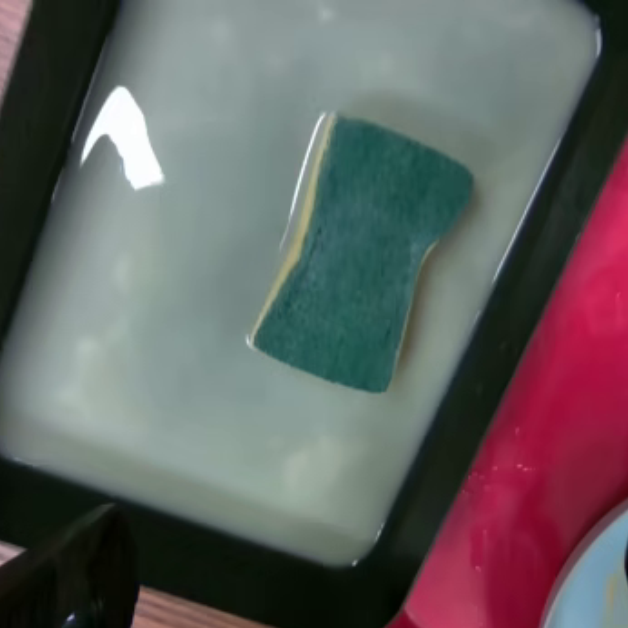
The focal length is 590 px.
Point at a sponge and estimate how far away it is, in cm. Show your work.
Pixel: (387, 193)
Opposite edges: (305, 371), (406, 136)
Apparent size = sqrt((406 - 305)^2 + (371 - 136)^2) = 256 px
Actual size: about 9.0 cm
Distance = focal length * actual size / apparent size = 590 * 9.0 / 256 = 20.7 cm
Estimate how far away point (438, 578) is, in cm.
27.0
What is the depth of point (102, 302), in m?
0.230
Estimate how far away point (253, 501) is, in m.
0.253
